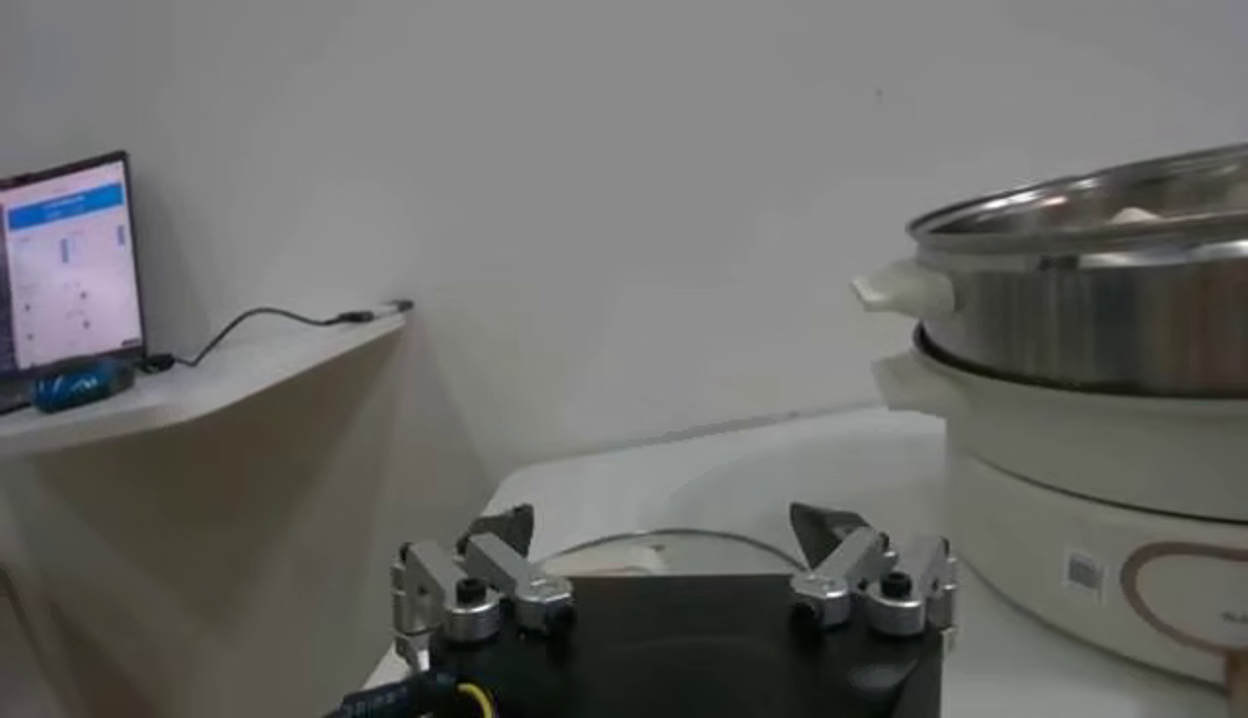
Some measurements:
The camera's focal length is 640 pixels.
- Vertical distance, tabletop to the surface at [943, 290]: 7.5 inches
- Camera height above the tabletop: 10.5 inches
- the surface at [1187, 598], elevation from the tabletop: 2.2 inches
